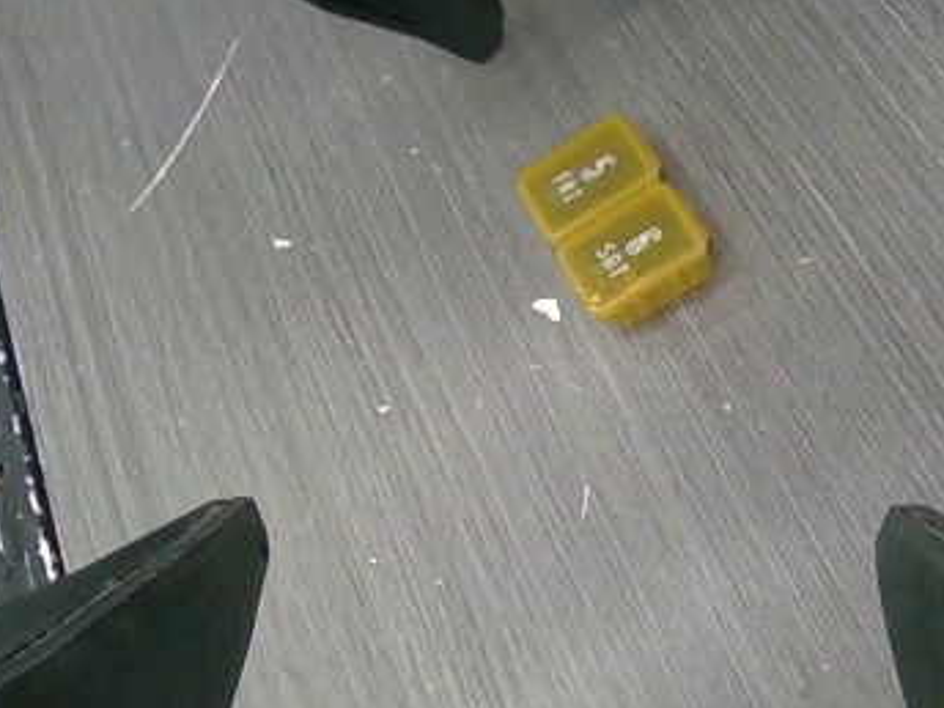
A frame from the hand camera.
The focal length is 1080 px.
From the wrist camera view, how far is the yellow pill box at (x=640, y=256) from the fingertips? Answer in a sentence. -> Distance from the claw tips to the yellow pill box at (x=640, y=256) is estimated at 7.0 inches.
